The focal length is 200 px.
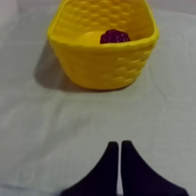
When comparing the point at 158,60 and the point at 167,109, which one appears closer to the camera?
the point at 167,109

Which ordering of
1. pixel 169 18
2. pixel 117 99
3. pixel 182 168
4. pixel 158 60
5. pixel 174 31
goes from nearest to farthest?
pixel 182 168 → pixel 117 99 → pixel 158 60 → pixel 174 31 → pixel 169 18

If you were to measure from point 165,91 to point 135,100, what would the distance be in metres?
0.07

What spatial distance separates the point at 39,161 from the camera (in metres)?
0.29

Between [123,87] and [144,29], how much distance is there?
131mm

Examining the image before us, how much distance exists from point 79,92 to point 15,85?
0.486 ft

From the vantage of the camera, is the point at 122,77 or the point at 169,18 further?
the point at 169,18

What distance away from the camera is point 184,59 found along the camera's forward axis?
0.44m

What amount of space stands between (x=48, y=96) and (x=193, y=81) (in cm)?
29.8

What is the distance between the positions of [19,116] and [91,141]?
14.7 cm

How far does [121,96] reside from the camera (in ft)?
1.23

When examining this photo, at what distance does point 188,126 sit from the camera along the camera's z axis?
318 mm

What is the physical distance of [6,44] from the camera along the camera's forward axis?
52.5 cm

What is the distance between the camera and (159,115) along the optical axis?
0.34m

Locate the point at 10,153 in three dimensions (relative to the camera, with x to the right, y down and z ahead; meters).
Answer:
(-0.147, 0.092, 0.305)

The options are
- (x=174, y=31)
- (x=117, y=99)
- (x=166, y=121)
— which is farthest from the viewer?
(x=174, y=31)

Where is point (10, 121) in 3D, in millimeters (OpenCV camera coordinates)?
(-163, 43, 349)

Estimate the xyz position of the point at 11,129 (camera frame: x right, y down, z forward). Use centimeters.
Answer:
(-15.6, 5.7, 33.7)

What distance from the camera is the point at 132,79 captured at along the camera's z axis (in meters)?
0.37

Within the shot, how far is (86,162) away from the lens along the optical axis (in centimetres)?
29.1

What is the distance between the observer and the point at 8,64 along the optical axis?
46.2 cm

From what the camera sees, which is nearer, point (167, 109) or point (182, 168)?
point (182, 168)

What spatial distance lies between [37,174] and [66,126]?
9.5 centimetres
